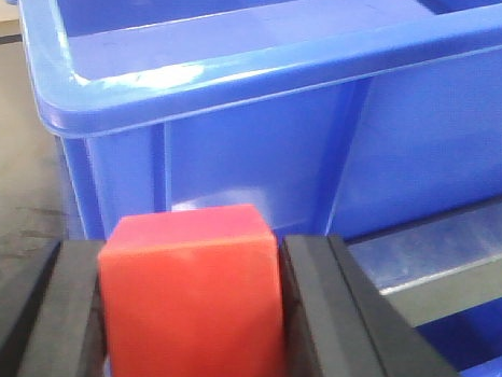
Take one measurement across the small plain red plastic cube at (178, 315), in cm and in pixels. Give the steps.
True size ~ 3.3 cm
Edge pixels: (105, 323), (281, 306)
Apparent size = sqrt((281 - 105)**2 + (323 - 306)**2) = 177 px
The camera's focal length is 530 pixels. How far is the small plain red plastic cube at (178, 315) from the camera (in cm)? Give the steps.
Depth = focal length * true size / apparent size = 530 * 3.3 / 177 = 9.9 cm
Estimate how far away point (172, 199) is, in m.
0.27
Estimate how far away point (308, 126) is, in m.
0.26
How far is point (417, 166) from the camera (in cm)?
32.0
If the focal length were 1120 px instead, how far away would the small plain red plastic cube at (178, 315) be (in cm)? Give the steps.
Depth = focal length * true size / apparent size = 1120 * 3.3 / 177 = 20.9 cm
